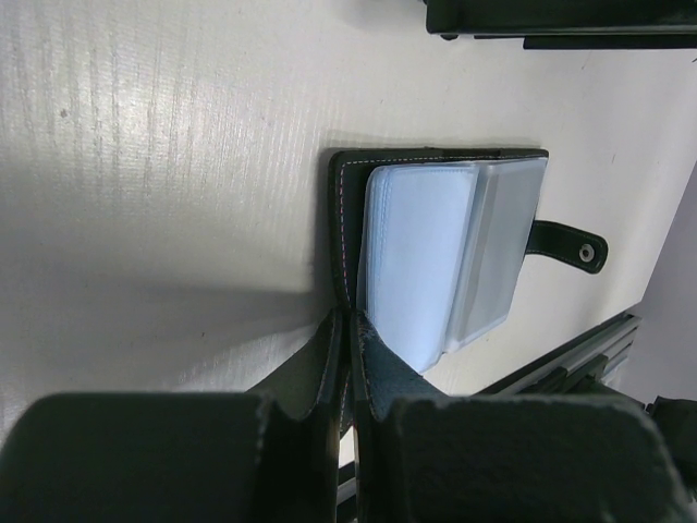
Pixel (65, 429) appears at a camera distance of 3.3 cm.
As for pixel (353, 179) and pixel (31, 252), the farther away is pixel (353, 179).
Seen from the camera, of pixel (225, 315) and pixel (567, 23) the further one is pixel (225, 315).
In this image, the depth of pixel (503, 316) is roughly 25.5 cm.
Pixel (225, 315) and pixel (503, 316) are 18.3 cm apart.
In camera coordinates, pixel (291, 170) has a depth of 12.4 cm.
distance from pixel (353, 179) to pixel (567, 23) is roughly 6.8 cm
